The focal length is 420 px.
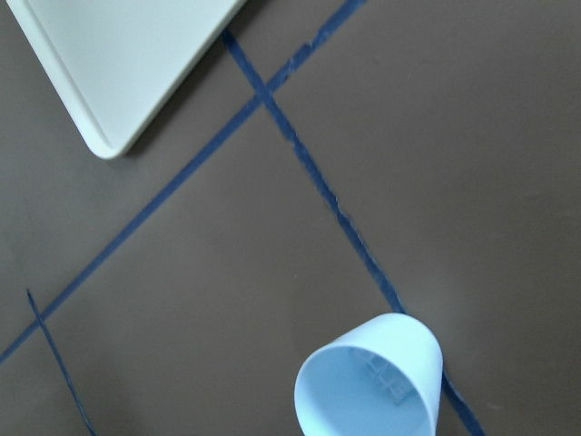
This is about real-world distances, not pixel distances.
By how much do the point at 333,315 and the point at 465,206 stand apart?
12.2 cm

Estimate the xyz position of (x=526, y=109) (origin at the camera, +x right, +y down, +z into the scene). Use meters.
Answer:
(0.133, -0.061, 0.237)

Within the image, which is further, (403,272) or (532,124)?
(403,272)

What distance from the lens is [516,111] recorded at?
0.785 feet

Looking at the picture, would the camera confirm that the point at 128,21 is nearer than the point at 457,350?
No

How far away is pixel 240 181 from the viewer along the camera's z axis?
33.8 centimetres

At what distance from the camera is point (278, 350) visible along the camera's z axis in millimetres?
338

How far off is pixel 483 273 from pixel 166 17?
1.033 feet

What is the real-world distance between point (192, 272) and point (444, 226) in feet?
0.715

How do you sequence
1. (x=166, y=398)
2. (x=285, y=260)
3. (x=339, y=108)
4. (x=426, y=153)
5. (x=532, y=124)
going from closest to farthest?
1. (x=532, y=124)
2. (x=426, y=153)
3. (x=339, y=108)
4. (x=285, y=260)
5. (x=166, y=398)

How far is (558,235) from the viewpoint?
0.237m

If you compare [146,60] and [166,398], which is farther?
[166,398]

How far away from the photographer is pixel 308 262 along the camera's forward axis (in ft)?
1.037

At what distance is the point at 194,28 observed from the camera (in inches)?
13.32

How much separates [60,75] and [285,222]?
286 millimetres

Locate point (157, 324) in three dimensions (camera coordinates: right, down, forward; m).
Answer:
(-0.129, 0.104, 0.403)

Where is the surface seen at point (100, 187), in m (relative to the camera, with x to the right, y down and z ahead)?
(-0.192, -0.029, 0.421)

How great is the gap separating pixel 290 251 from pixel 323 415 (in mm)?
120

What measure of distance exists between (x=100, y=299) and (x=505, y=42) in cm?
42.4

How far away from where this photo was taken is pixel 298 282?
0.322 meters

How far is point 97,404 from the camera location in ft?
1.524

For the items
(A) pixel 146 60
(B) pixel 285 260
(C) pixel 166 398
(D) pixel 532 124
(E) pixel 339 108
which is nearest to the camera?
(D) pixel 532 124

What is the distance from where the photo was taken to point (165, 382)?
0.407m
